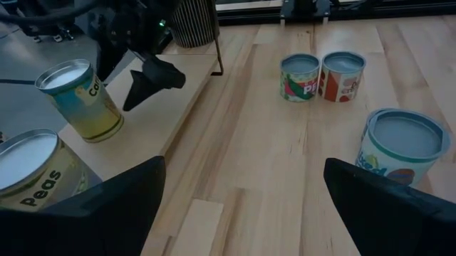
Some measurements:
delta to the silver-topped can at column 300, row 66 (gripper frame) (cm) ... right: 10.7, up: 2.5 and forward: 30.1
